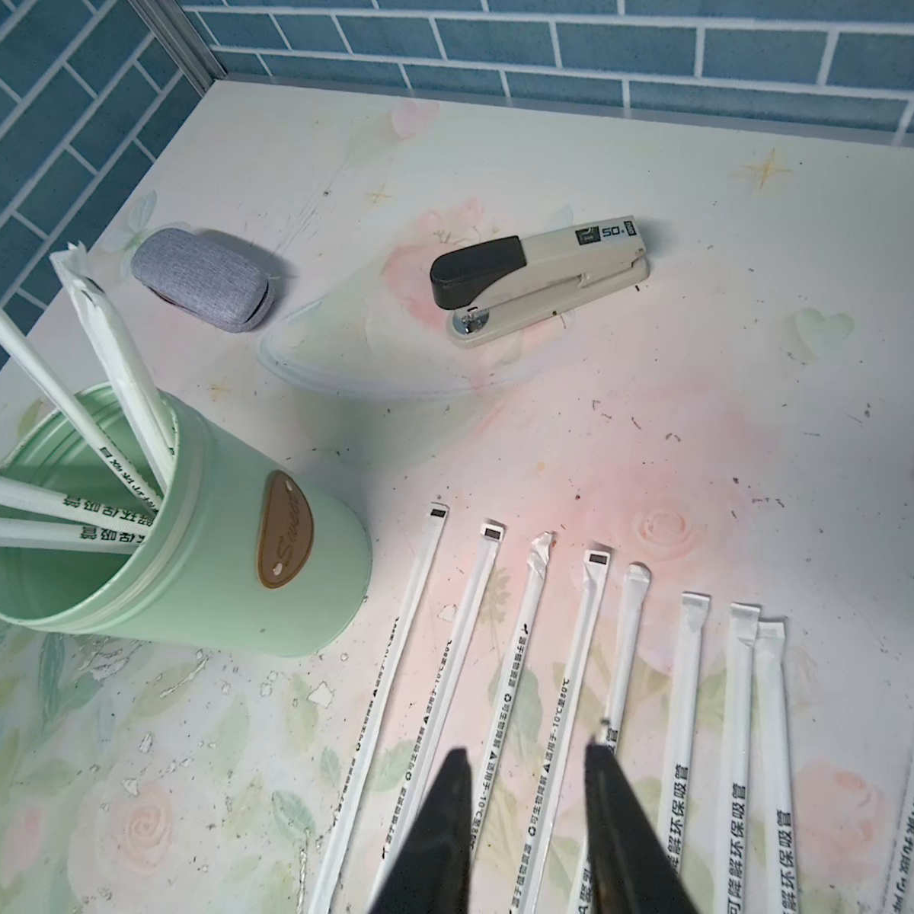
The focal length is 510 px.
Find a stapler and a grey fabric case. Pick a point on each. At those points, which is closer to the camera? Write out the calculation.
Stapler: pixel (504, 283), depth ≈ 35.2 cm
Grey fabric case: pixel (210, 280), depth ≈ 44.7 cm
Depths: 35.2 < 44.7
Answer: stapler
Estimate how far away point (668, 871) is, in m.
0.066
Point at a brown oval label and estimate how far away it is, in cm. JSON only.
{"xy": [286, 531], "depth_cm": 27.0}
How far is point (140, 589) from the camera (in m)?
0.206
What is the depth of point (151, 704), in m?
0.356
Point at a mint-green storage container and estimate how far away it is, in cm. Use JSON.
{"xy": [245, 573], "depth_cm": 24.9}
